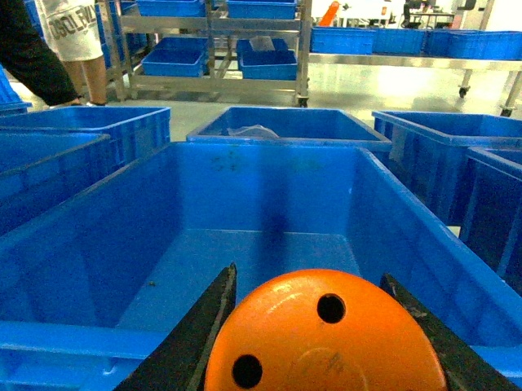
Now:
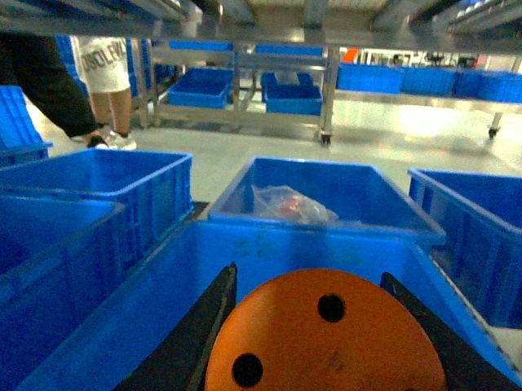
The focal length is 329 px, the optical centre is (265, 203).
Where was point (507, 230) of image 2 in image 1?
[445, 139]
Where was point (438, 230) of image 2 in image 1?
[386, 140]
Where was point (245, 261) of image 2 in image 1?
[220, 175]
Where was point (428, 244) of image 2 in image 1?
[377, 150]
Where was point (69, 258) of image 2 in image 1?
[66, 169]
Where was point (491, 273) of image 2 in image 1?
[435, 180]
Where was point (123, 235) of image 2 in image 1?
[111, 164]
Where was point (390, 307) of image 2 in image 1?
on the gripper
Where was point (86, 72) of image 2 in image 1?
[56, 40]
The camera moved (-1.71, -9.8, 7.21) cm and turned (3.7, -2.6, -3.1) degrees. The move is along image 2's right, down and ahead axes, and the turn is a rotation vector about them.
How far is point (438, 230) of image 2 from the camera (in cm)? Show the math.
In image 1: (386, 140)
Lens distortion: small
Without the rotation = (386, 140) rotated by (-3.7, 2.6, 3.1) degrees = (405, 168)
Shift in y = 168 - 230 = -62 px
Pixels from centre = 168 - 203 = -35 px
Depth = (focal length · move down - pixels from centre · move ahead) / shift = (329 · (-9.8) - (-35) · 7.21) / (-62) = (-3224.2 - (-252.35)) / (-62) = -2971.85 / (-62) = 47.9 cm
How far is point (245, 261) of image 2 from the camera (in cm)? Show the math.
In image 1: (220, 175)
Lens distortion: small
Without the rotation = (220, 175) rotated by (-3.7, 2.6, 3.1) degrees = (236, 194)
Shift in y = 194 - 261 = -67 px
Pixels from centre = 194 - 203 = -9 px
Depth = (focal length · move down - pixels from centre · move ahead) / shift = (329 · (-9.8) - (-9) · 7.21) / (-67) = (-3224.2 - (-64.89)) / (-67) = -3159.31 / (-67) = 47.2 cm
